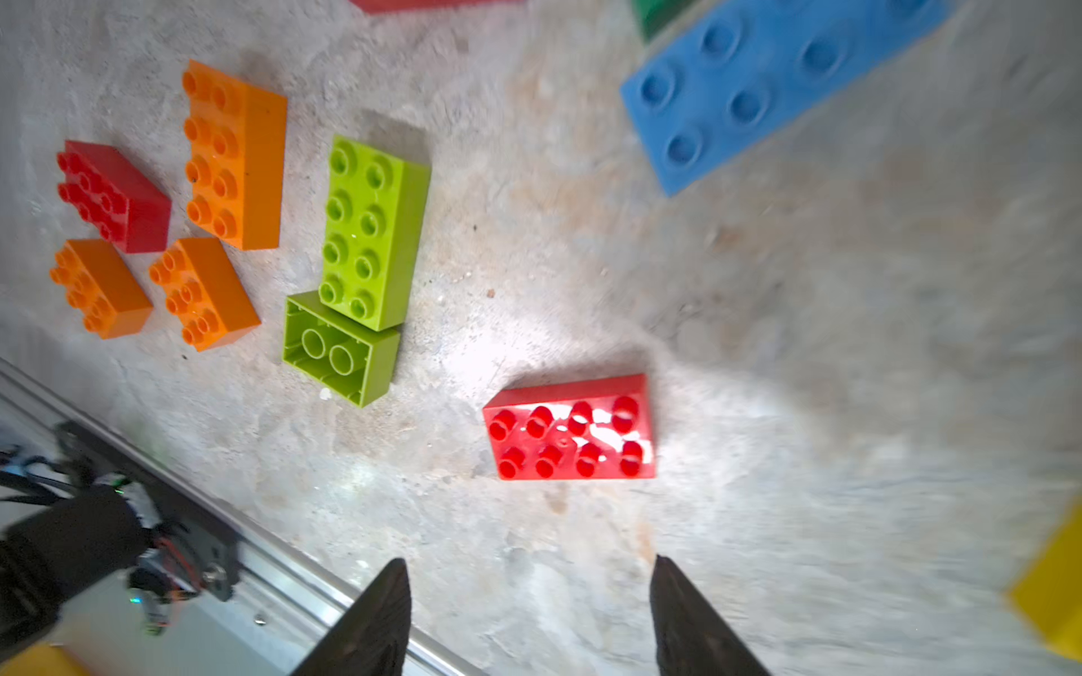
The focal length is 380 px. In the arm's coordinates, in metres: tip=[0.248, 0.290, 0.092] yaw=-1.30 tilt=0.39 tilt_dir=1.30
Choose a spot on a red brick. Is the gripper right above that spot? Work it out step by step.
Red brick: at (572, 431)
Where the gripper would land: (579, 452)
Error right in the picture ≈ -0.003 m
Error up in the picture ≈ 0.008 m
Picture right, in the arm's axes = (cos(yaw), sin(yaw)) = (cos(-1.30), sin(-1.30)) = (0.267, -0.964)
Picture up, in the arm's axes = (-sin(yaw), cos(yaw)) = (0.964, 0.267)
Move = error right × picture right + error up × picture up = -0.003 × (0.267, -0.964) + 0.008 × (0.964, 0.267) = (0.007, 0.005) m
Goal = tip + move = (0.248, 0.290) + (0.007, 0.005) = (0.255, 0.295) m
Length of the move = √(0.007² + 0.005²) = 0.009 m
Lined up (within 0.02 m)? 0.009 < 0.02, so yes
